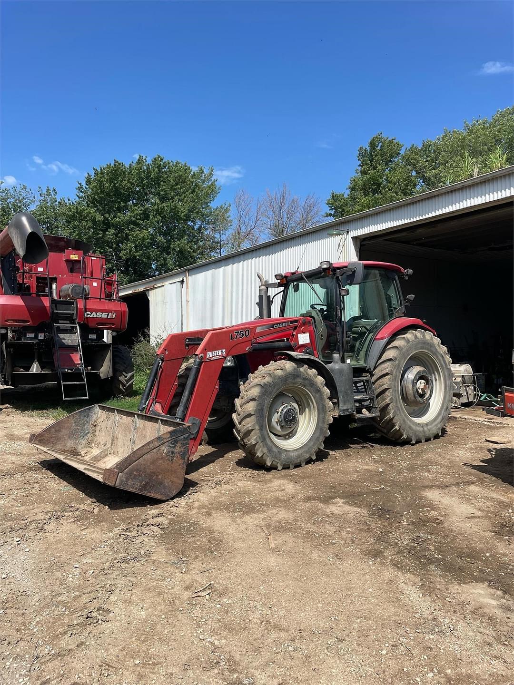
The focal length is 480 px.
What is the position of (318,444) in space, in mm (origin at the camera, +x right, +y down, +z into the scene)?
(703, 1174, 5523)

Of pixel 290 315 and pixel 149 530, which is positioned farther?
pixel 290 315

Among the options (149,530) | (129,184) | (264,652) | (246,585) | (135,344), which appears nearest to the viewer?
(264,652)

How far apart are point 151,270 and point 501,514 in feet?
83.0

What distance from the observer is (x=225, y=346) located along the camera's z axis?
5281 millimetres

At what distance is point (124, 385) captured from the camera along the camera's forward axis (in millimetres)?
10461

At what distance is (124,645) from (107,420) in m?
3.20

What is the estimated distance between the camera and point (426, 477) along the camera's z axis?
17.1 ft

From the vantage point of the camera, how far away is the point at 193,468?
5410 millimetres

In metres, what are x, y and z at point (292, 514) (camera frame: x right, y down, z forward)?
(0.31, 1.48, 4.13)

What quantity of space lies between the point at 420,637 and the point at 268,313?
4.95 metres

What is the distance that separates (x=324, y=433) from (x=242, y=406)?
1151mm

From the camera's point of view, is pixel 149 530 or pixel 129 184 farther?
pixel 129 184

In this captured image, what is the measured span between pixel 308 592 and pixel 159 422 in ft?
7.57

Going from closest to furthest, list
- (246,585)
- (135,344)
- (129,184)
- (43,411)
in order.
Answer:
(246,585) < (43,411) < (135,344) < (129,184)

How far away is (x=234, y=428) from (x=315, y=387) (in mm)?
1083

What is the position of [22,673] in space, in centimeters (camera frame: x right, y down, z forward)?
(-111, 156, 226)

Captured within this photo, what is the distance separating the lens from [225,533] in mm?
3773

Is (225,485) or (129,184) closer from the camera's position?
(225,485)

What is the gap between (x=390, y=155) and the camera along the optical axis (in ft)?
94.8

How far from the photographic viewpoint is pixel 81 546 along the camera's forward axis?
3.56 meters

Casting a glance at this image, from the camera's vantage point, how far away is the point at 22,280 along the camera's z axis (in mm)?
9828

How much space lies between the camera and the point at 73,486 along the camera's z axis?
191 inches
